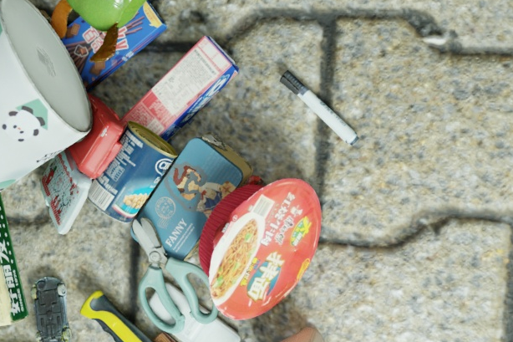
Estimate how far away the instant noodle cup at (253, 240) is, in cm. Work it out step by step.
Opposite edges: (249, 184), (249, 319)
True span parallel to the image plane ~ 17.0 cm
Apparent span = 319 - 184 = 135 px
Focal length ~ 770 px
Distance = focal length * true span / apparent span = 770 * 17.0 / 135 = 97.0 cm
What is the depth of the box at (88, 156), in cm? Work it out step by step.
Opposite edges: (112, 109), (49, 214)
True span parallel to the image plane ~ 15.9 cm
Apparent span = sqrt((112 - 49)**2 + (214 - 109)**2) = 122 px
Distance = focal length * true span / apparent span = 770 * 15.9 / 122 = 100.4 cm
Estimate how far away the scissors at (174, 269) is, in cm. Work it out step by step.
Opposite edges: (139, 217), (173, 334)
True span parallel to the image plane ~ 15.9 cm
Apparent span = sqrt((173 - 139)**2 + (334 - 217)**2) = 122 px
Distance = focal length * true span / apparent span = 770 * 15.9 / 122 = 100.4 cm
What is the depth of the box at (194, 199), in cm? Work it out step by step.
Opposite edges: (232, 148), (166, 253)
True span parallel to the image plane ~ 16.3 cm
Apparent span = sqrt((232 - 166)**2 + (253 - 148)**2) = 124 px
Distance = focal length * true span / apparent span = 770 * 16.3 / 124 = 101.2 cm
